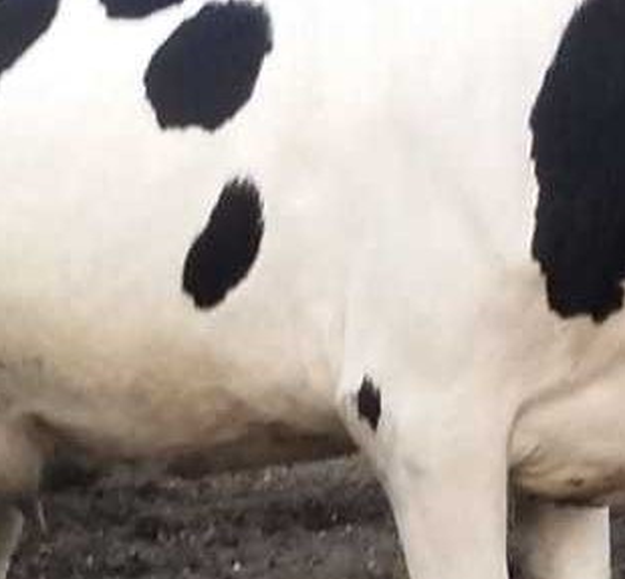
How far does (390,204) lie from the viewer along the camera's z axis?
158 inches

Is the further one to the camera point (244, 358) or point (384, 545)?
point (384, 545)

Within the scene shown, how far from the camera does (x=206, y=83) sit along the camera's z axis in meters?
4.26

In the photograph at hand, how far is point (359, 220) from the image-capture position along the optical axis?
4060 mm

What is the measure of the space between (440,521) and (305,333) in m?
0.39

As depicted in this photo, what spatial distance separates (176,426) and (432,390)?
0.59 metres

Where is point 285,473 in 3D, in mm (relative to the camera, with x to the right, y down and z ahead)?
(-93, 624, 8704)

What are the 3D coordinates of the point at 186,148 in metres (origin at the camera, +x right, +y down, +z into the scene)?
(-0.21, -0.23, 4.24)

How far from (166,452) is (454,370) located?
0.70 m

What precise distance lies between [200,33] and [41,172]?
1.21ft

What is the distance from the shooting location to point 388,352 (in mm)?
3998

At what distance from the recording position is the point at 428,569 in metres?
4.05

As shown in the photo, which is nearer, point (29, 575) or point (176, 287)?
point (176, 287)

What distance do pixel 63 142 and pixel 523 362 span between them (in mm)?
921

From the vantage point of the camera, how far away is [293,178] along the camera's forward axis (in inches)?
163

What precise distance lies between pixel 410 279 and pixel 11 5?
1.09 metres

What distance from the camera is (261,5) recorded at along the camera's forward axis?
429 centimetres

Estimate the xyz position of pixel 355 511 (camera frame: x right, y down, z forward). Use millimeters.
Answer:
(134, 686, 7915)

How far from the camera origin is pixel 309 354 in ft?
13.6

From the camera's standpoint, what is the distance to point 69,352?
4.38 meters
